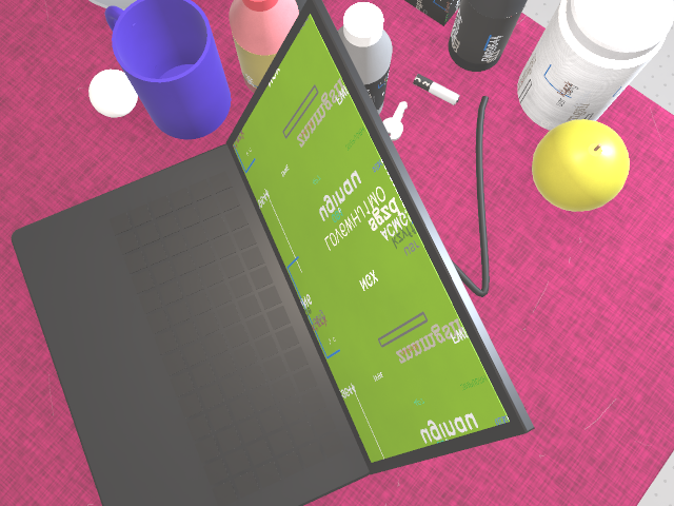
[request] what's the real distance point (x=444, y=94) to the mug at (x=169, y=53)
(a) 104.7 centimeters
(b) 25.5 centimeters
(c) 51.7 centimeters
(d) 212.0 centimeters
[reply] b
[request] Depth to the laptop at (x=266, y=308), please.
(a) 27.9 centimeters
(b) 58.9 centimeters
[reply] b
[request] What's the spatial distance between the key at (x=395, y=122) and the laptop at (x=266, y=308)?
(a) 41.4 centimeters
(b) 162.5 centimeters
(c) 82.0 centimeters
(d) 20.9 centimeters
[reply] d
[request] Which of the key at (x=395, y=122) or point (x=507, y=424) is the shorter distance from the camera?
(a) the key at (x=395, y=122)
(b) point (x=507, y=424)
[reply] b
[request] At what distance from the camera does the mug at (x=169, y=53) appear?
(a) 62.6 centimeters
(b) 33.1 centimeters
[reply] a
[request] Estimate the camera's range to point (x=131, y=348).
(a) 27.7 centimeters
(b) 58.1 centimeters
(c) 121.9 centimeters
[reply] b
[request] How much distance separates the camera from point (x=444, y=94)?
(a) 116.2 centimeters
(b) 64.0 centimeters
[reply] b
